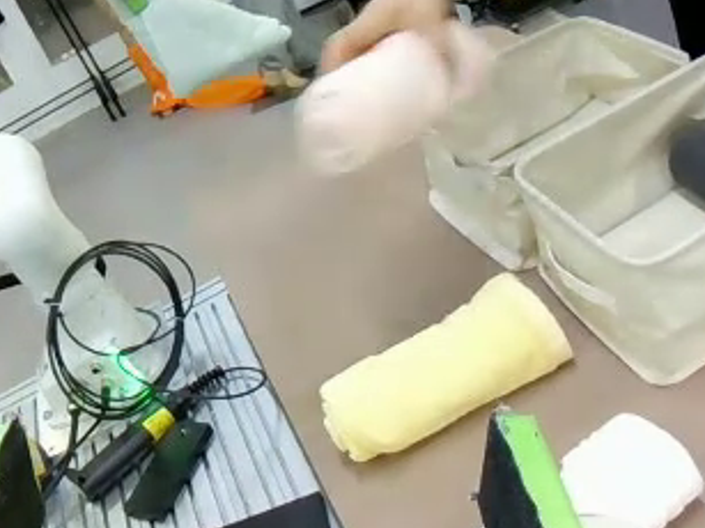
**Question:** To keep the yellow roll in the shot while discarding one half, right or left, which half goes?
[1] right [2] left
**Answer:** [2] left

**Question:** To set a sponge in the same half of the image as the yellow roll, should the robot put it in the left or right half?
[1] right [2] left
**Answer:** [1] right

**Question:** Assuming x increases rightward, does the white towel seen at (630, 476) have a smaller x-coordinate than the image's centre pixel?
[1] no [2] yes
**Answer:** [1] no

